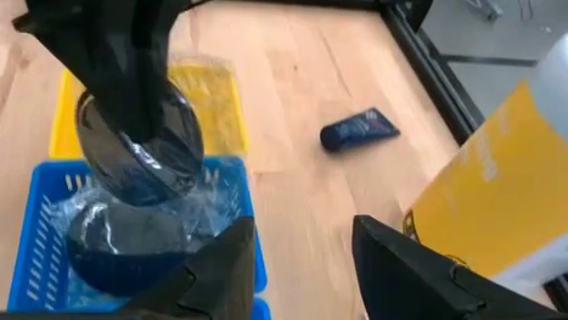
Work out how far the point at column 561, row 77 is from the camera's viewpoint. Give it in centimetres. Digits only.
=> 21.3
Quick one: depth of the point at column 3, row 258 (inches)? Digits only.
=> 10.9
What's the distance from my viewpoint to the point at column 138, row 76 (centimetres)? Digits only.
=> 19.8
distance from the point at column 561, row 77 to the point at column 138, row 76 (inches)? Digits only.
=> 8.7
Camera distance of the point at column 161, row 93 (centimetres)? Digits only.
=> 21.1
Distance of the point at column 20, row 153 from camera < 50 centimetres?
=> Yes
